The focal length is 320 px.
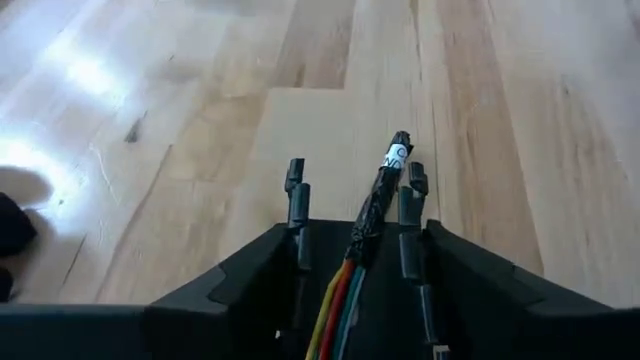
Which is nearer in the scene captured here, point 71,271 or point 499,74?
point 71,271

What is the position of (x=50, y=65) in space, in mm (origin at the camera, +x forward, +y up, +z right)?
(215, 79, -183)

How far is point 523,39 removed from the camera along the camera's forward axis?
7.60 inches

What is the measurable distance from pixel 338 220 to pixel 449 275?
0.213ft

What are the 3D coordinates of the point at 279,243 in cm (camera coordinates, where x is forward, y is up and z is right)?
(8.9, -1.7, -1.2)

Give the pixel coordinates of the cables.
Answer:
(372, 225)

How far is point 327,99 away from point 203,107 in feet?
0.23

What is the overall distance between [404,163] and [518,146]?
58 millimetres

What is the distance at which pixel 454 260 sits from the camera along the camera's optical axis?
8.1 centimetres

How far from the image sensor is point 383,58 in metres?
0.19

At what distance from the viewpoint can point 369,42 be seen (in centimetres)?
20.2

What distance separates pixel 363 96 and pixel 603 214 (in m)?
0.12

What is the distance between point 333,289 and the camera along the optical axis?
0.351 ft

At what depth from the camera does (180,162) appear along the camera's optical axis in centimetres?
16.7

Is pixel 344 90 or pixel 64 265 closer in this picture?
pixel 64 265

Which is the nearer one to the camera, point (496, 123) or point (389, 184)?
point (389, 184)

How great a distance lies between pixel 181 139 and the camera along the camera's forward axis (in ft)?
0.57

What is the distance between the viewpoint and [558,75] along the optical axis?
0.18 metres
